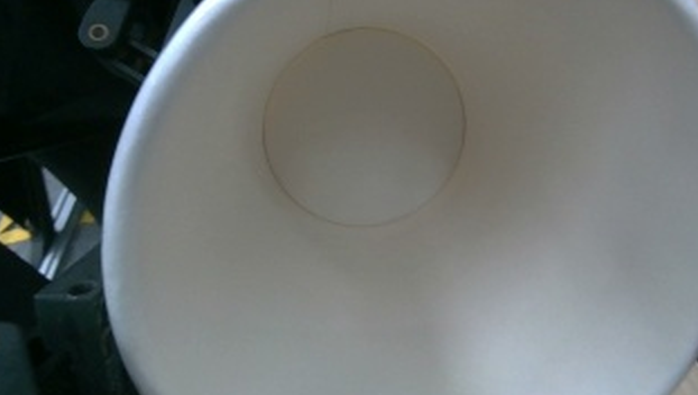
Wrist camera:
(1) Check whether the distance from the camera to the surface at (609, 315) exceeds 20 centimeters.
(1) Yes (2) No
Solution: 2
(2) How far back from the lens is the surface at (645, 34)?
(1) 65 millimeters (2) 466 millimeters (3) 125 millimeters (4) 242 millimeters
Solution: 1
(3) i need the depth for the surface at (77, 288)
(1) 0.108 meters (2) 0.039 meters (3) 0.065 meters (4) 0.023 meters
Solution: 3
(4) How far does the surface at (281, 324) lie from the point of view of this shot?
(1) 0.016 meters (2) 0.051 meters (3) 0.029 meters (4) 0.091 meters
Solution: 4
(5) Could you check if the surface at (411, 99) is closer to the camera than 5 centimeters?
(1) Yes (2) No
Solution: 2
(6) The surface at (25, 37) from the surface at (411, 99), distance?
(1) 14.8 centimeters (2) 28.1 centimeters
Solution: 2
